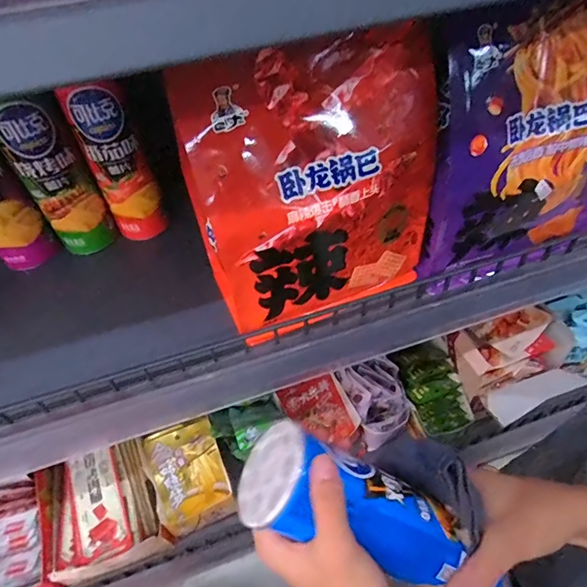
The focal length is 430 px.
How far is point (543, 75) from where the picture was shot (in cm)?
34.1

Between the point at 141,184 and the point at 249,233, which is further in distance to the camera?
the point at 141,184

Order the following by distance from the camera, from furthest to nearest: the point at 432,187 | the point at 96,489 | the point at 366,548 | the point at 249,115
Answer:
the point at 96,489
the point at 432,187
the point at 249,115
the point at 366,548

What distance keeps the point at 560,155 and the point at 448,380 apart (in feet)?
1.293

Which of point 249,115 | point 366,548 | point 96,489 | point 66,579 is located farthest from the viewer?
point 96,489

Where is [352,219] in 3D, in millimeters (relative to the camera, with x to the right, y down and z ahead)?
(50, -63, 361)

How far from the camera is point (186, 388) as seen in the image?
1.322 ft

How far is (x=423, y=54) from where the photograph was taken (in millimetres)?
315

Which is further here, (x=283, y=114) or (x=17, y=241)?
(x=17, y=241)

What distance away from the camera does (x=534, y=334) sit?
0.598 metres

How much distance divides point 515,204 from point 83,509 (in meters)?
0.660

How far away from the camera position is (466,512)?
30.6 centimetres

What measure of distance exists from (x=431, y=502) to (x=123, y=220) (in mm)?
438

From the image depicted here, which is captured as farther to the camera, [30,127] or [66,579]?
[66,579]

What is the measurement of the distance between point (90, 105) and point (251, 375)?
0.300 meters

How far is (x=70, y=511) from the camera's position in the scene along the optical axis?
0.600 m

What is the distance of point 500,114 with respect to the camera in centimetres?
33.5

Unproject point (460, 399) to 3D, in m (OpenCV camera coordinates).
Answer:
(0.256, 0.161, 0.649)

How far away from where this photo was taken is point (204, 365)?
395 mm

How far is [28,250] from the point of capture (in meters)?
0.495

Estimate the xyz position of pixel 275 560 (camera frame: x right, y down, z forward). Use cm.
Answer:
(-1.2, 17.8, 28.4)

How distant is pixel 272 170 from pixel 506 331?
1.539 ft
